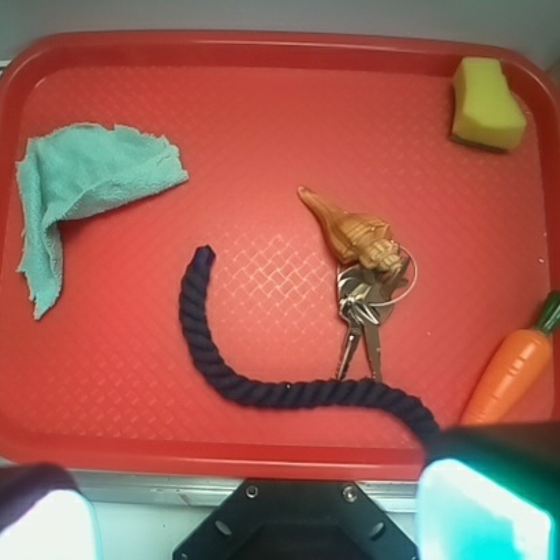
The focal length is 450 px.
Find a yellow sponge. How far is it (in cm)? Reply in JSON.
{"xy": [488, 105], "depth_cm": 28.9}
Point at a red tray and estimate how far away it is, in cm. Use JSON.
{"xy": [257, 97], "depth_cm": 31.2}
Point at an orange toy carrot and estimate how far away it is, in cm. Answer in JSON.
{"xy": [512, 372], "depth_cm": 28.0}
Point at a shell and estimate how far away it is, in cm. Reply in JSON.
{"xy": [355, 235], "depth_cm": 27.0}
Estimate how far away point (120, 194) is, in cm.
28.4
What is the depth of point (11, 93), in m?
0.300
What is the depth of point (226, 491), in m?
0.286
